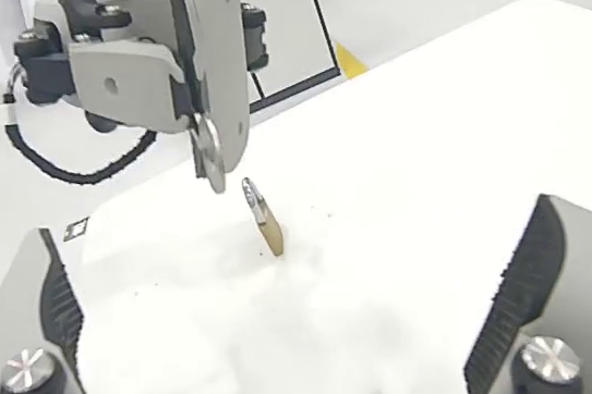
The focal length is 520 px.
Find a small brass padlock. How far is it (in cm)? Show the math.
Pixel: (264, 222)
Edges: (241, 180), (283, 252)
Size in pixels = sqrt((283 - 241)**2 + (252 - 180)**2) = 83 px
Physical size ~ 7.0 cm
Distance from the camera = focal length * physical size / size in pixels = 520 * 7.0 / 83 = 43.9 cm
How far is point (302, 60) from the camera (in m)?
2.39
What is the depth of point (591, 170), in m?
0.36
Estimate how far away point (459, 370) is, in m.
0.29
